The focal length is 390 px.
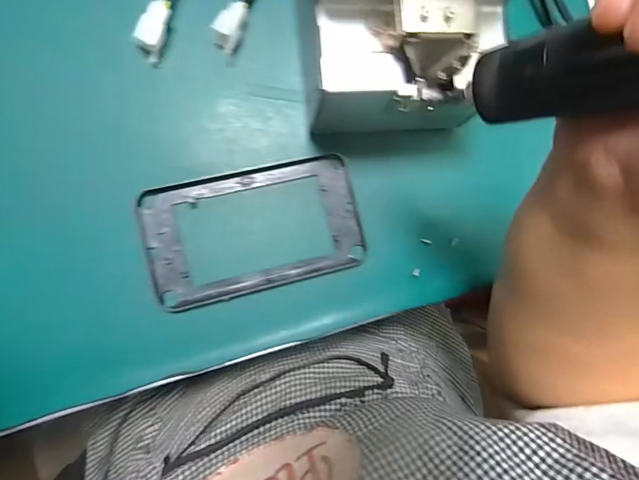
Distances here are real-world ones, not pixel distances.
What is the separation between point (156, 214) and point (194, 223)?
27 millimetres

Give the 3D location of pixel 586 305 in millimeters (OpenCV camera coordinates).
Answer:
(145, 36, 202)

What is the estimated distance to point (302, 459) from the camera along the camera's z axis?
0.766 feet

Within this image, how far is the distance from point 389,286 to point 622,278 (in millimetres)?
154

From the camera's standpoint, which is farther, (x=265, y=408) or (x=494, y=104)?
(x=265, y=408)

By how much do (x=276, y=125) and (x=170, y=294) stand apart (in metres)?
0.149

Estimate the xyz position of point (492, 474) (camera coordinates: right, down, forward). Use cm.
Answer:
(8.6, 11.6, 18.8)

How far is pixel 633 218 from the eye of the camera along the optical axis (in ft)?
0.480

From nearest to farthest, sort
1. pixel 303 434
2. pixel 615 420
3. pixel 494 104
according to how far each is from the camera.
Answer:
pixel 494 104
pixel 615 420
pixel 303 434

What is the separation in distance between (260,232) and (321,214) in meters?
0.048

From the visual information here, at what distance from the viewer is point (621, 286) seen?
0.181 m

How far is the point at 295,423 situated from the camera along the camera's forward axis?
0.280 metres

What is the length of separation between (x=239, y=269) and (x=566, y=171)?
0.218m

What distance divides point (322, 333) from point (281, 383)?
64mm

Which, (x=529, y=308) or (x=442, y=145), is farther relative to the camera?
(x=442, y=145)

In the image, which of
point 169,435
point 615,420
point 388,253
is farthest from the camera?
point 169,435

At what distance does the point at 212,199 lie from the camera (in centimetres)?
29.1

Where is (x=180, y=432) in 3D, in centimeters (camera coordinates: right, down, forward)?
(-11.6, 16.2, 33.4)

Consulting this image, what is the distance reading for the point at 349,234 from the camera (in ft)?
0.988

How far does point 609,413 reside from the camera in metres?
0.214

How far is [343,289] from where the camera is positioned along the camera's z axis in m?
0.296

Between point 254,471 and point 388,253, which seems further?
point 388,253

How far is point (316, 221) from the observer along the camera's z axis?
0.298 meters
